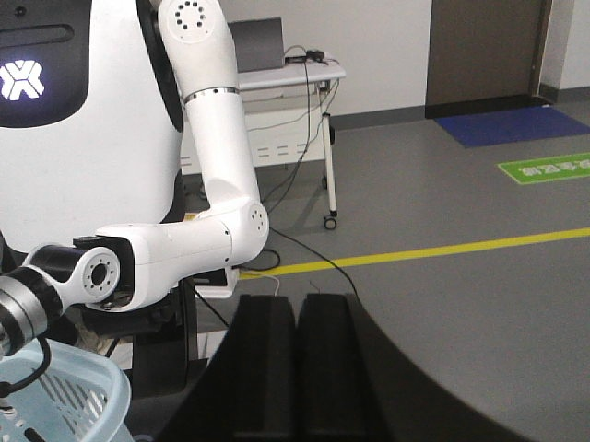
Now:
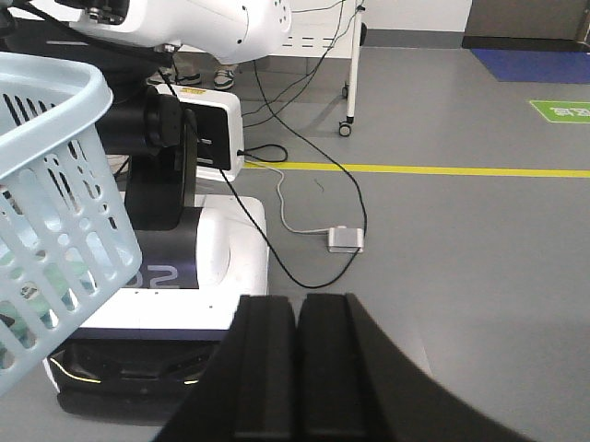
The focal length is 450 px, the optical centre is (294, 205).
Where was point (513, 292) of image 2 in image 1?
[519, 375]
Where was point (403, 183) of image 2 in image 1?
[394, 272]
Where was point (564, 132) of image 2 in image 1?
[536, 192]
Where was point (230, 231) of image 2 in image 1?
hidden
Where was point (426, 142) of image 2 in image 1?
[408, 224]
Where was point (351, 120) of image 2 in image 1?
[335, 213]
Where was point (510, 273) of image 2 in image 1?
[512, 355]
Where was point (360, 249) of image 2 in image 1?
hidden
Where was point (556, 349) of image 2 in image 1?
[569, 431]
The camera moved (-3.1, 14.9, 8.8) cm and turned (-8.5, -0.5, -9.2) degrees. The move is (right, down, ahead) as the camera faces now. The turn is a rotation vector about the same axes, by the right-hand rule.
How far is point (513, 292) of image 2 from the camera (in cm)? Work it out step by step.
In image 1: (519, 375)
Lens distortion: small
Corrected for the turn = (519, 375) rotated by (8.5, 0.5, 9.2) degrees = (489, 335)
Shift in y = 335 - 292 = 43 px
Pixels from centre = 335 - 205 = 130 px
Depth = (focal length · move down - pixels from centre · move ahead) / shift = (450 · 14.9 - 130 · 8.8) / 43 = (6705 - 1144) / 43 = 5561 / 43 = 129.3 cm
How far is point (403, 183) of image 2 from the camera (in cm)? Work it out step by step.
In image 1: (394, 272)
Lens distortion: small
Corrected for the turn = (394, 272) rotated by (8.5, 0.5, 9.2) degrees = (390, 220)
Shift in y = 220 - 183 = 37 px
Pixels from centre = 220 - 205 = 15 px
Depth = (focal length · move down - pixels from centre · move ahead) / shift = (450 · 14.9 - 15 · 8.8) / 37 = (6705 - 132) / 37 = 6573 / 37 = 177.6 cm
